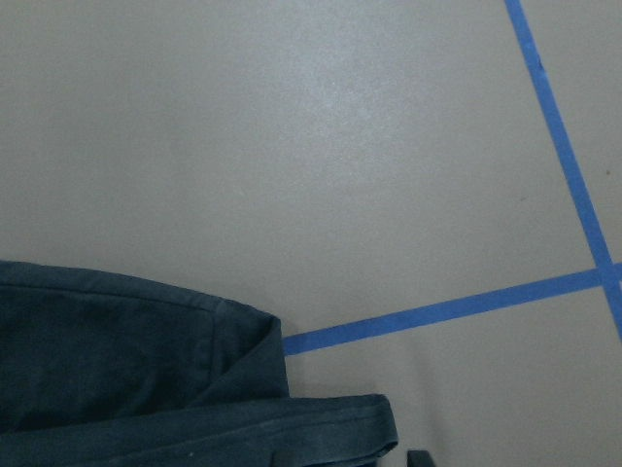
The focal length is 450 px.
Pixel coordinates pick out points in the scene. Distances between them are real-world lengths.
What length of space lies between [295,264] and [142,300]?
0.08 meters

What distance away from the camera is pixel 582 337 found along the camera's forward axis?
245mm

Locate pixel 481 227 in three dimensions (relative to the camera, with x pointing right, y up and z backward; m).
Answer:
(0.097, 0.003, -0.257)

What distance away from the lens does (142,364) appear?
0.24 meters

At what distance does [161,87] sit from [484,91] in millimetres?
196

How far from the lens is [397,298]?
248 mm

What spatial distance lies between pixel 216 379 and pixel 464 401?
0.13 m

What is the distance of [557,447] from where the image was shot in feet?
0.77

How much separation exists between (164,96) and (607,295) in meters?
0.28

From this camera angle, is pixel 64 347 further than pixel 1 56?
No

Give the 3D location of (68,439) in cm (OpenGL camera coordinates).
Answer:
(-12.1, -10.3, -22.3)

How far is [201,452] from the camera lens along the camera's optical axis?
0.718ft

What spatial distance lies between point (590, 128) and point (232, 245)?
22.4 centimetres

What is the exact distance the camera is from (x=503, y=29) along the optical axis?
28.4 centimetres

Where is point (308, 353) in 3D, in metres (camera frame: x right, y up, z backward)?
(-0.002, -0.065, -0.242)

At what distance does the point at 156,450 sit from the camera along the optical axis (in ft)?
0.72

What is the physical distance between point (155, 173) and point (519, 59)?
0.762 ft

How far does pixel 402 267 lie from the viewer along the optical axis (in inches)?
9.90

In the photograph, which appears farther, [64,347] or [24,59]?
[24,59]

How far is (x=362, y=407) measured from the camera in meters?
0.23
